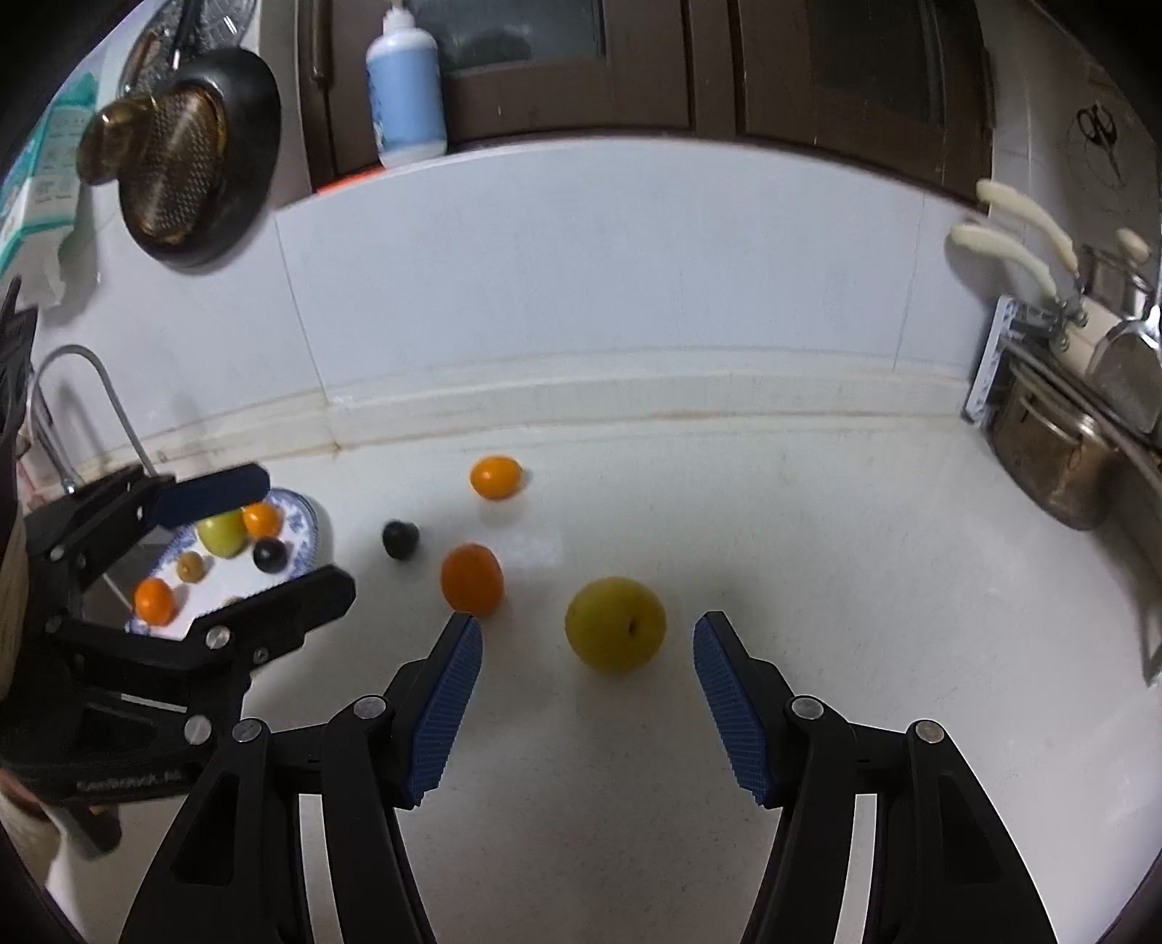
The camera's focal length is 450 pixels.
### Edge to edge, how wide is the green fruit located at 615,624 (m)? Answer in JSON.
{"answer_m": 0.045}

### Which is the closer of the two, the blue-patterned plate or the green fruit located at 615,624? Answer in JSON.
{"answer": "green fruit"}

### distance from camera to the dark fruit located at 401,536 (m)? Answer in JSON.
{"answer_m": 0.275}

